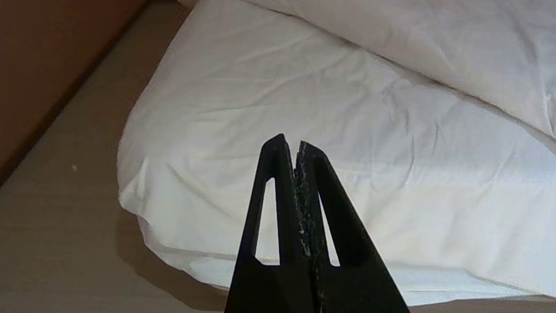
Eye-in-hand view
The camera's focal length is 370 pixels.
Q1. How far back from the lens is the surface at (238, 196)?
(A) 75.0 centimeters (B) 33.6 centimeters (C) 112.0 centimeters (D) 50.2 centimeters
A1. (D)

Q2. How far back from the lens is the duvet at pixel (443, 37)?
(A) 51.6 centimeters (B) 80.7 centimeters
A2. (A)

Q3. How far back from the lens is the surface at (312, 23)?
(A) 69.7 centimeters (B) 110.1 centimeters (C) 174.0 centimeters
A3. (A)

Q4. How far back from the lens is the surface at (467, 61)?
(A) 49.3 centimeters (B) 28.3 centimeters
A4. (A)

